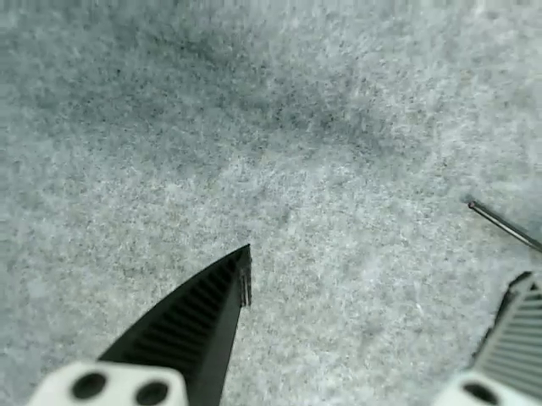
From the viewpoint of this shot, is the point at (318,126) under 40 cm away? Return a boolean.
=> true
What's the range from the camera to the point at (109,199) in cm?
=> roughly 15.6 cm
How far does the point at (58,281) lie from the point of view of this shot in cm?
=> roughly 16.4 cm
At what distance from the camera does the point at (202,290) appear in cm?
=> roughly 10.5 cm
I want to know how far the point at (325,255) is from the camera. Report lengths in cm.
=> roughly 15.9 cm
Estimate how far the point at (202,290) lies from the point at (109,199) in the physical scene. Report lengths in cm.
=> roughly 7.4 cm
23 cm: is the point at (340,226) farther than that from the camera? Return a boolean.
=> false
Find the distance between the point at (5,375) and the camera. Report lengths in cm.
=> roughly 17.5 cm
